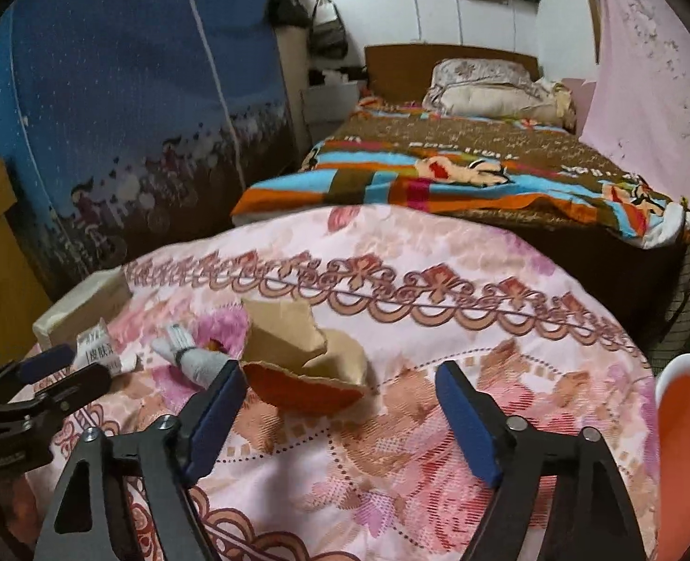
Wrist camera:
**Need depth of point (410,56) from the camera.
A: 344 centimeters B: 172 centimeters C: 86 centimeters**
B: 172 centimeters

**Give the depth of point (269,481) relative to the camera.
A: 99 centimeters B: 46 centimeters C: 22 centimeters D: 10 centimeters**
D: 10 centimeters

**Give me the depth of point (453,120).
A: 261 centimeters B: 132 centimeters C: 518 centimeters**
B: 132 centimeters

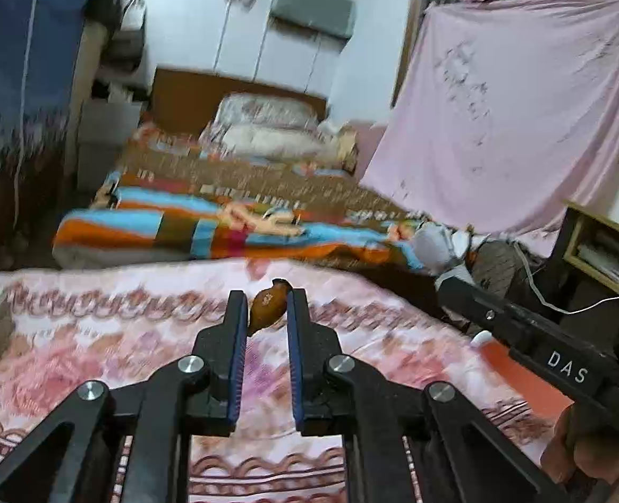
**Need depth of point (42,144) from the camera.
A: 156 centimeters B: 98 centimeters C: 62 centimeters D: 247 centimeters**
B: 98 centimeters

**Give the depth of point (209,388) relative to the camera.
A: 8 centimeters B: 4 centimeters C: 5 centimeters**
A: 8 centimeters

**Give me the depth of point (230,84).
A: 222 centimeters B: 130 centimeters**
A: 222 centimeters

